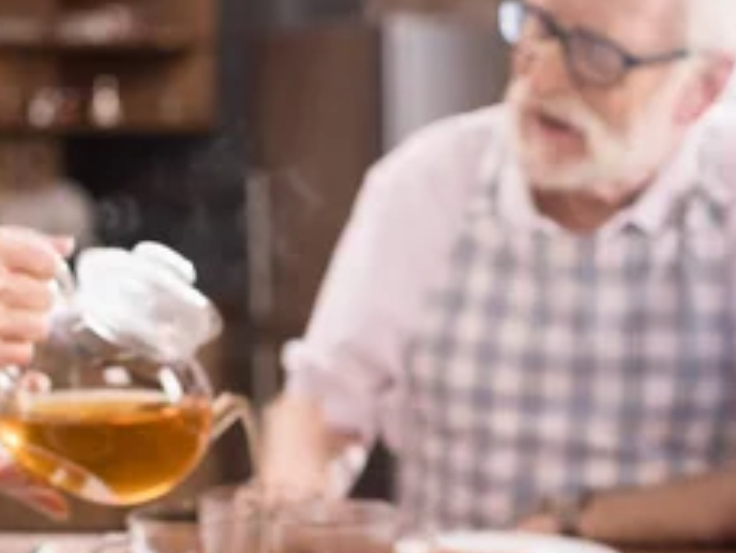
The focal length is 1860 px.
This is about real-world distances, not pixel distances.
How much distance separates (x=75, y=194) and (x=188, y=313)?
17.2ft

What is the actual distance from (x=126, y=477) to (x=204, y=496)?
9 cm

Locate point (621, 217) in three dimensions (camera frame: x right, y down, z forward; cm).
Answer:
(34, -8, 247)

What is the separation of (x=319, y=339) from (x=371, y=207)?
0.20 meters

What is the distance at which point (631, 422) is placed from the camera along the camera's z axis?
2.46m

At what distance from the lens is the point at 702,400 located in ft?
8.03

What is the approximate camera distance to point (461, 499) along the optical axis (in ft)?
8.24

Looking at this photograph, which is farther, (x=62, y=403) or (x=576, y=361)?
(x=576, y=361)

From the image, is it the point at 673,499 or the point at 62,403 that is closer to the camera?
the point at 62,403

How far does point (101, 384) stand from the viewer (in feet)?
4.77

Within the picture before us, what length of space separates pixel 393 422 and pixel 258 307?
3.09 m

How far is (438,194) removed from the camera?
102 inches

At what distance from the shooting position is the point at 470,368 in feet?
8.27

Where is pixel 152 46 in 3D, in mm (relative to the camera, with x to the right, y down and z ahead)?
(-716, -761, 6268)

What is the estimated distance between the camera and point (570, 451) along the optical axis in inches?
97.2

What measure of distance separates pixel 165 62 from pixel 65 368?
506 cm

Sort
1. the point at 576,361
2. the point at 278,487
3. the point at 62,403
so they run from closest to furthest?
the point at 62,403 → the point at 278,487 → the point at 576,361

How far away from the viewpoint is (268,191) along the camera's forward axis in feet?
18.4

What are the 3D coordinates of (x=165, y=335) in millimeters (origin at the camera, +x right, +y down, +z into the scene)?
(-156, 46, 1437)

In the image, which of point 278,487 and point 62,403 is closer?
point 62,403

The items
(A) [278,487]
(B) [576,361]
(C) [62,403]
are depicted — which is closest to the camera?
(C) [62,403]

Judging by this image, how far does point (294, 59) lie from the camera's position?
5457 mm

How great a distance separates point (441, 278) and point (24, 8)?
4.19m
